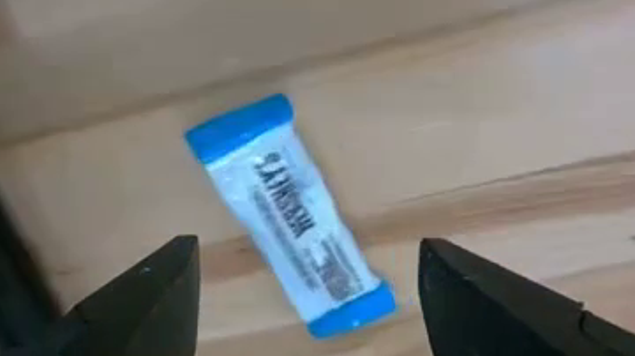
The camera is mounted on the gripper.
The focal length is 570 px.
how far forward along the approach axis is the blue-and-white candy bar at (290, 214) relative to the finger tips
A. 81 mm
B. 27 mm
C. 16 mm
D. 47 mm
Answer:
A. 81 mm
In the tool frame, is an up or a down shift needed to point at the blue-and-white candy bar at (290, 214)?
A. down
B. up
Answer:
A. down
